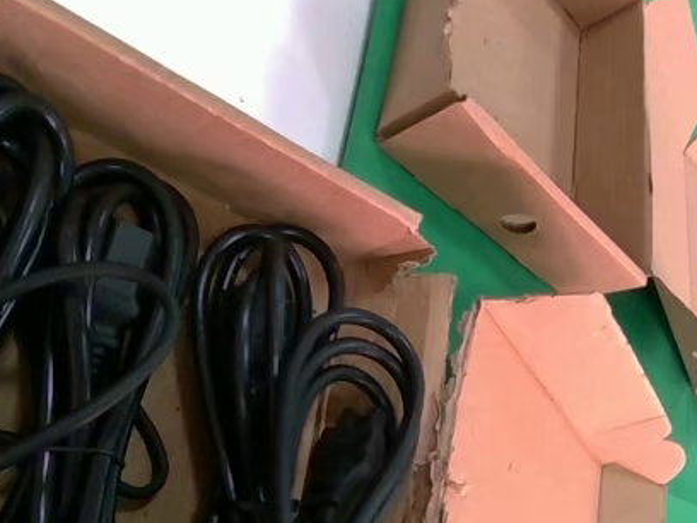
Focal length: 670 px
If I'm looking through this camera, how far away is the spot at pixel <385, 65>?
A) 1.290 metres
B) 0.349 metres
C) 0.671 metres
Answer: B
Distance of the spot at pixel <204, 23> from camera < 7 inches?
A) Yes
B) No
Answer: B
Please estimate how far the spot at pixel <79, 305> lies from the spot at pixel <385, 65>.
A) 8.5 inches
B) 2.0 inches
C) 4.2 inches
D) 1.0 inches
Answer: A
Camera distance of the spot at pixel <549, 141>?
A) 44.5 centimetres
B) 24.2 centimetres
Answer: A
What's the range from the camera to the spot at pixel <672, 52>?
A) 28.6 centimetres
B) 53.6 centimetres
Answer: B
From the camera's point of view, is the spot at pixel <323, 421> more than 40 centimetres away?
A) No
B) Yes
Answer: A
